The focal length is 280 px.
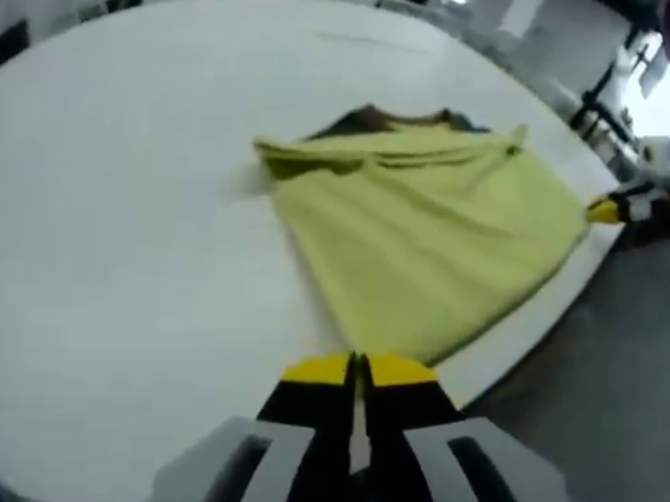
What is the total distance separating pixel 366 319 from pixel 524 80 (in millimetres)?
5177

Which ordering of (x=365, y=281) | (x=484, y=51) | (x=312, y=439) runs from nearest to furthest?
(x=312, y=439), (x=365, y=281), (x=484, y=51)

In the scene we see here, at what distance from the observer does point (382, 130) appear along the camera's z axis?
0.25 m

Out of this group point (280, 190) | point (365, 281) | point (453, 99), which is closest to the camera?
point (365, 281)

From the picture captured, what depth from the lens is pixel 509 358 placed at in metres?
0.15

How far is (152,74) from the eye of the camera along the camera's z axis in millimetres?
252

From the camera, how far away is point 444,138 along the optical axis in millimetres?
256

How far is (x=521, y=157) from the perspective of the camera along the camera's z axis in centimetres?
30.5

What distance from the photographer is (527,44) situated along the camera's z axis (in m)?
2.91

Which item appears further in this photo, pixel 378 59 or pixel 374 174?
pixel 378 59

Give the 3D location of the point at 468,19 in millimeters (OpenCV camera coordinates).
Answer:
(1284, -2286, 1881)

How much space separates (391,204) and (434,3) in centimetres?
316.1

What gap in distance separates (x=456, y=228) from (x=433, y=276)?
5.4cm

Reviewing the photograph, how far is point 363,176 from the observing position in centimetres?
19.9

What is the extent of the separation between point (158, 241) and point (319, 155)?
0.12m

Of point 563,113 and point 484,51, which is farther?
point 484,51

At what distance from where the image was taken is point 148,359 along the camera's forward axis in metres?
0.11

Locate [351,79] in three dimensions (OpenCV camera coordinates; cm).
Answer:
(1.9, -22.2, 32.1)

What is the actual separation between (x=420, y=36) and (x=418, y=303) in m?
0.85

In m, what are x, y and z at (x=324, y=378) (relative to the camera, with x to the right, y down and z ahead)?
(-0.004, 0.045, 0.093)

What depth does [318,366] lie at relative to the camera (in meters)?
0.10

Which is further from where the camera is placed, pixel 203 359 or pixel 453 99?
pixel 453 99

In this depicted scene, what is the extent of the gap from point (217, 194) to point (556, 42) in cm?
519.9
